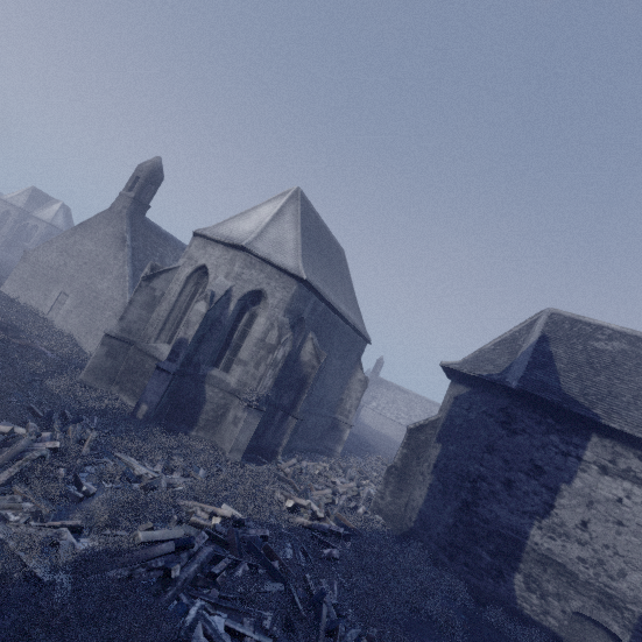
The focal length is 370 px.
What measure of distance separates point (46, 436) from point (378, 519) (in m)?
11.7

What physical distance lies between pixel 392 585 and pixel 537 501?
20.2 ft

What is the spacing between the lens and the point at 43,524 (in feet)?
21.1

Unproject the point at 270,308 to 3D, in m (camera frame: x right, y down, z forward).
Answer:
(-2.05, -0.55, 15.20)

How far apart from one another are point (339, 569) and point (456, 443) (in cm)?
772

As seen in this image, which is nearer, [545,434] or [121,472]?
[121,472]

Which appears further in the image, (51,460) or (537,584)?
(537,584)

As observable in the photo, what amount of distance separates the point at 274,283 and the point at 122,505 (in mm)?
9277

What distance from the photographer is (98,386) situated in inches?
576

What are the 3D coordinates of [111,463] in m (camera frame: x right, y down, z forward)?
(-5.44, 3.66, 9.83)

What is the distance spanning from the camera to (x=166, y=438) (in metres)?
13.6

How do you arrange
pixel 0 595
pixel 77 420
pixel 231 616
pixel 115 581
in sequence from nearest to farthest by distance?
pixel 0 595 → pixel 115 581 → pixel 231 616 → pixel 77 420

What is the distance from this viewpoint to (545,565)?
1220 centimetres

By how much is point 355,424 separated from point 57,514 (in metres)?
52.2

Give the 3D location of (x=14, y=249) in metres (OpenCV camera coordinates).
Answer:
(-51.80, -12.12, 62.57)

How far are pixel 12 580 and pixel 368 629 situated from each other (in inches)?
252

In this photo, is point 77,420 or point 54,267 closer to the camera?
point 77,420

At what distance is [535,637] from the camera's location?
1154cm

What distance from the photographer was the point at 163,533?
7.43m

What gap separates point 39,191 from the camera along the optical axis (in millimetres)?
66019

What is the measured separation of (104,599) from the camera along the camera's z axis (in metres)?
5.41

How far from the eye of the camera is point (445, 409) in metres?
16.5

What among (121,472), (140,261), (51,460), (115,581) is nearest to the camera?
(115,581)
